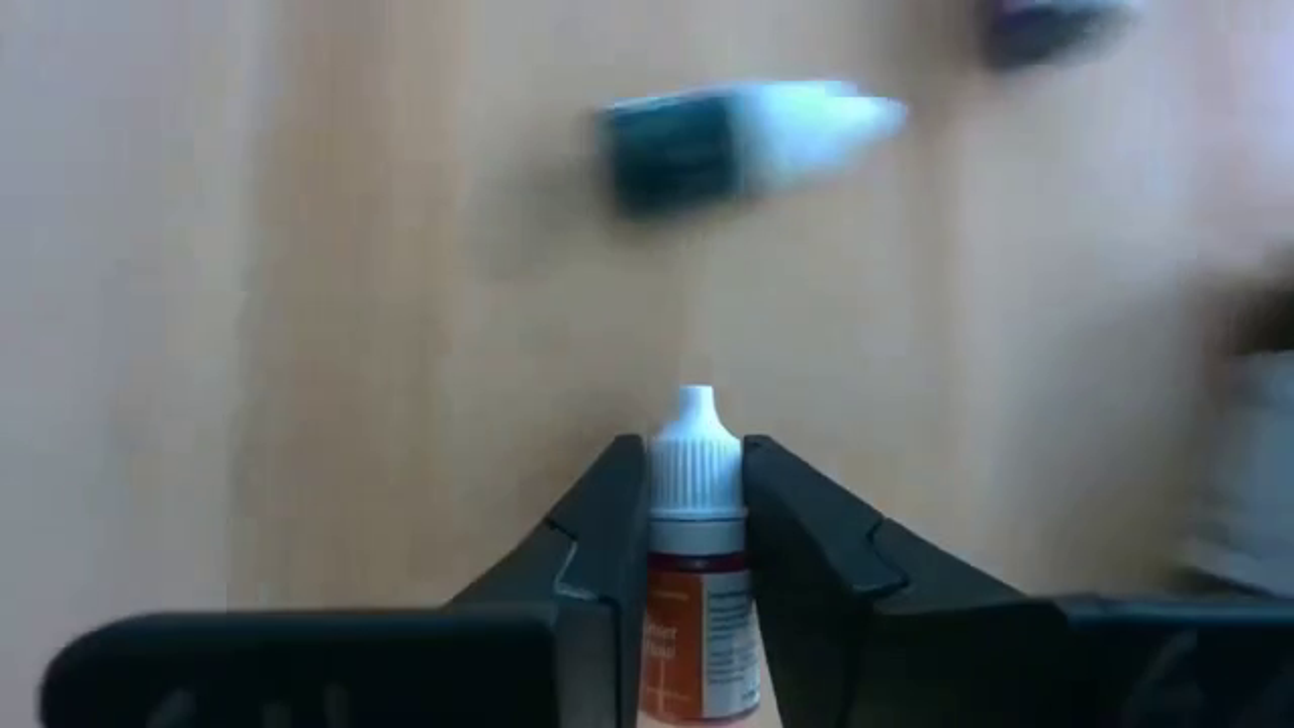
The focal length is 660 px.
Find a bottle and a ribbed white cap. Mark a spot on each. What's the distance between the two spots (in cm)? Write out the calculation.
Bottle: at (698, 688), depth ≈ 9.1 cm
Ribbed white cap: at (694, 445), depth ≈ 9.7 cm
Gap across the image ≈ 3.3 cm
Depth gap = 9.7 - 9.1 = 0.6 cm
Straight-line distance = √(gap across the image² + depth gap²) = √(3.3² + 0.6²) = 3.4 cm
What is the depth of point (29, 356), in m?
0.121
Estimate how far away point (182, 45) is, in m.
0.128
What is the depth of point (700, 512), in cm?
9.4
